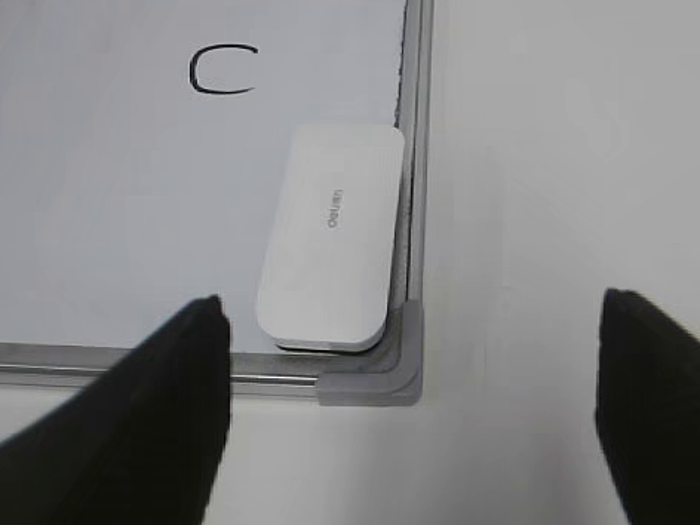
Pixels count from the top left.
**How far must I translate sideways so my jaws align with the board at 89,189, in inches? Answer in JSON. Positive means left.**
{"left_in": 6.8}

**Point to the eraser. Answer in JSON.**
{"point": [332, 235]}

